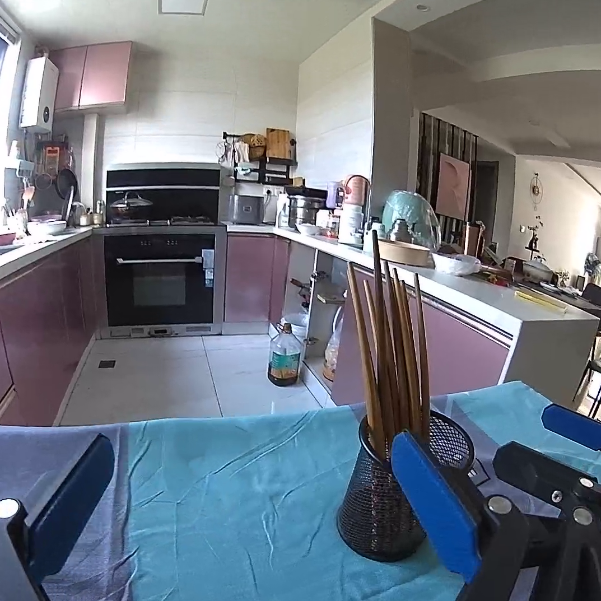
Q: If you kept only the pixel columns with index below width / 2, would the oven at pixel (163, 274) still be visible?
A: yes
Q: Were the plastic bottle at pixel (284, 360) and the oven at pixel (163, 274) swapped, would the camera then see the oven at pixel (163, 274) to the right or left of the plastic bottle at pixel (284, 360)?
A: right
